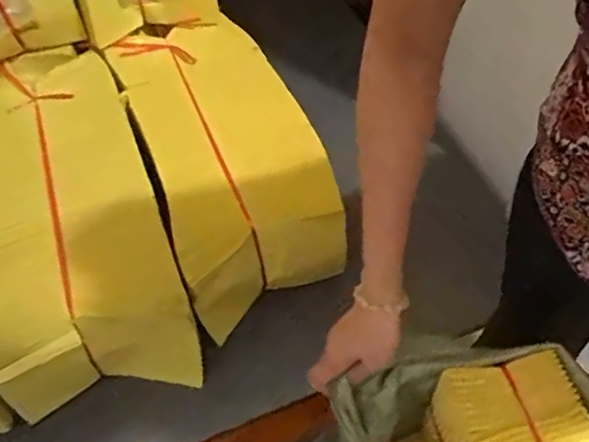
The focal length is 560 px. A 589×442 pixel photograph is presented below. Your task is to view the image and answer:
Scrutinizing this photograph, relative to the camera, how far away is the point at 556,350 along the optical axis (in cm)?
53.8

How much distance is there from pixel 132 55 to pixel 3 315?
467mm

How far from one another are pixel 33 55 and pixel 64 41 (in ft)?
0.180

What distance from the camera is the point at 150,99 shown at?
88.3 cm

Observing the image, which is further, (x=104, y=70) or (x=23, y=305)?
(x=104, y=70)

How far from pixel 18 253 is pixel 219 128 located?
32.0cm

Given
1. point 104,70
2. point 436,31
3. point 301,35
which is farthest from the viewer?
point 301,35

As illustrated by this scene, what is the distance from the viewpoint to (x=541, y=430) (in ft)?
1.643

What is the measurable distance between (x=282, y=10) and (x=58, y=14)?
0.376m

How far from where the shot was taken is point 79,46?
944 mm

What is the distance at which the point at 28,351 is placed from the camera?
645 mm

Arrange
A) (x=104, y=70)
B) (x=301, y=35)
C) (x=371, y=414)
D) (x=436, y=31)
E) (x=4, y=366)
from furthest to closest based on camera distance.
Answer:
(x=301, y=35)
(x=104, y=70)
(x=4, y=366)
(x=371, y=414)
(x=436, y=31)

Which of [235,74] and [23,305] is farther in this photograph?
[235,74]

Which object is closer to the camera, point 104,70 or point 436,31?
point 436,31

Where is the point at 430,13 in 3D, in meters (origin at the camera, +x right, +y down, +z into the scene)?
(0.097, -0.149, 0.390)

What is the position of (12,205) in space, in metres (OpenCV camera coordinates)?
(-0.372, -0.021, 0.773)

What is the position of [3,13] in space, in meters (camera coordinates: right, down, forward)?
(-0.443, -0.319, 0.876)

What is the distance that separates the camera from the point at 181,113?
34.90 inches

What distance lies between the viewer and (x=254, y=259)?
758 millimetres

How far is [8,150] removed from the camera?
82.5 centimetres

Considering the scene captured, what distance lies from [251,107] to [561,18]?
45.2cm

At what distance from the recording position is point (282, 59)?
1025mm

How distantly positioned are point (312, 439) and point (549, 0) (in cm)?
86.3
